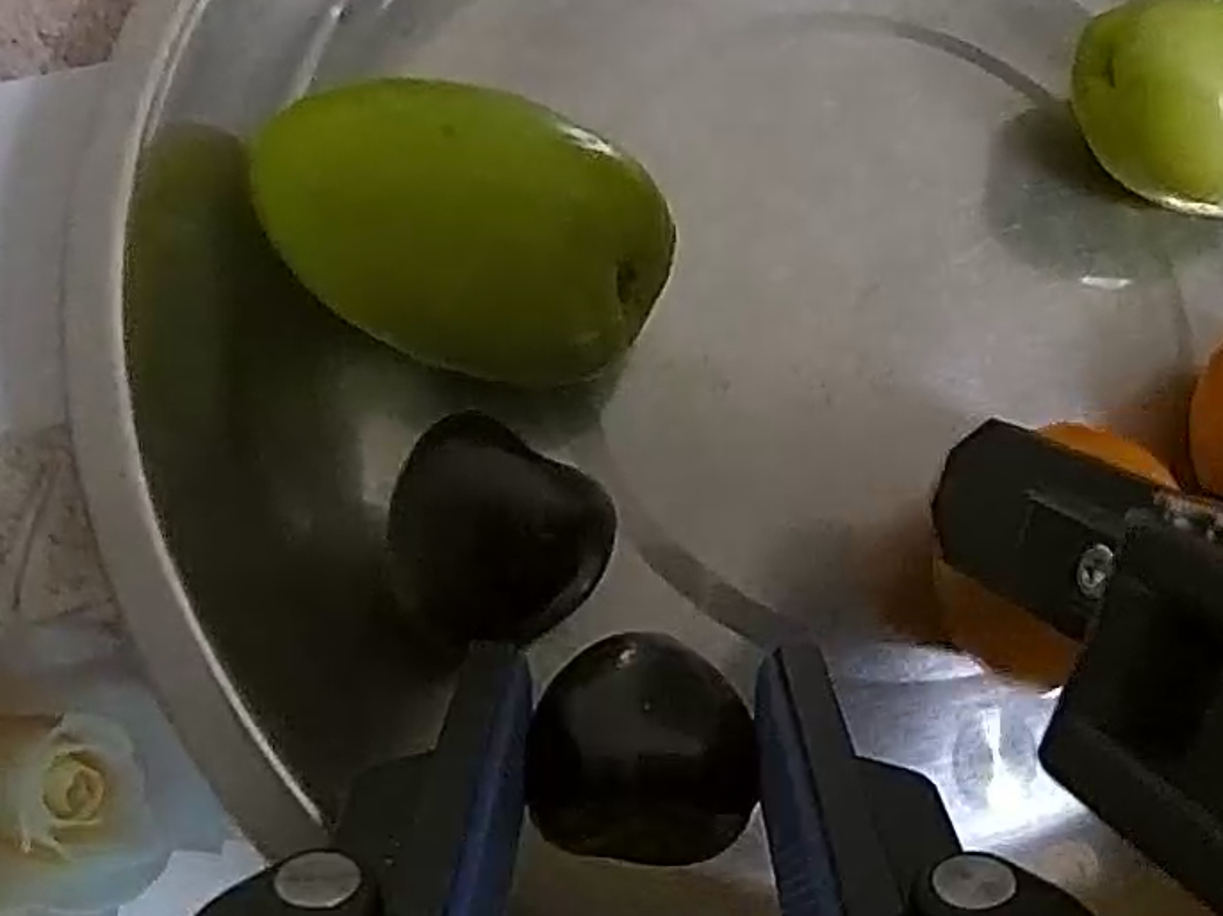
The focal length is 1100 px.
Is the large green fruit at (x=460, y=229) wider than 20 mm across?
Yes.
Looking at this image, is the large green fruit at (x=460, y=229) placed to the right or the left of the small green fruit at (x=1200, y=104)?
left
